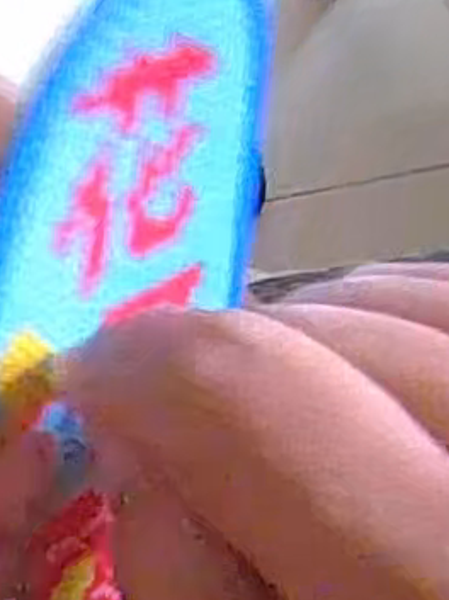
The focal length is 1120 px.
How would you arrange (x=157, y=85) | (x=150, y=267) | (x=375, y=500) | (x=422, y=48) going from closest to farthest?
(x=375, y=500)
(x=157, y=85)
(x=150, y=267)
(x=422, y=48)

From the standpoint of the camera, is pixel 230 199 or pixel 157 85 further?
pixel 230 199

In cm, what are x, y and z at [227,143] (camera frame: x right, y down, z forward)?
(0.0, -2.5, 18.4)

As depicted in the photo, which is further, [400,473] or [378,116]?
[378,116]

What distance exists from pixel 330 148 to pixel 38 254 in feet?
3.269

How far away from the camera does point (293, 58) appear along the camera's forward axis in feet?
3.693

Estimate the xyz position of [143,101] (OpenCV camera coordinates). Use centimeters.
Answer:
(-1.1, -2.8, 15.8)

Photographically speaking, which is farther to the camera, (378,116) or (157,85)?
(378,116)

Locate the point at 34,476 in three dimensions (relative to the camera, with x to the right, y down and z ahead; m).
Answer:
(-0.028, 0.026, 0.161)

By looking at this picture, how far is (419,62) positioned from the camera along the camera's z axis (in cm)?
104.8

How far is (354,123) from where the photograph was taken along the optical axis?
3.636 ft

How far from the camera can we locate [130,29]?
0.147 meters

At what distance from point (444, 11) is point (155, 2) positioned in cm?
91.9

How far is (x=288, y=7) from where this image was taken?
1.114 metres

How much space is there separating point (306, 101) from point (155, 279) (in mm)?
970

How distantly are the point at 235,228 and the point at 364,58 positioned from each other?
91.7 cm

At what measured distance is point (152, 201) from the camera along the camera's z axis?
0.170 meters

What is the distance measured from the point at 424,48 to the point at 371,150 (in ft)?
0.363

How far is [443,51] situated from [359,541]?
96.4 cm

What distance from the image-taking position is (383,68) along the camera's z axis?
107.6cm

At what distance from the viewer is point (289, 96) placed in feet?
3.739

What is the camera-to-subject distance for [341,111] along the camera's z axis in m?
1.114

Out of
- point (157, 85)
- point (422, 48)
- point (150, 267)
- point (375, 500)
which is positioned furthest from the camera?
point (422, 48)
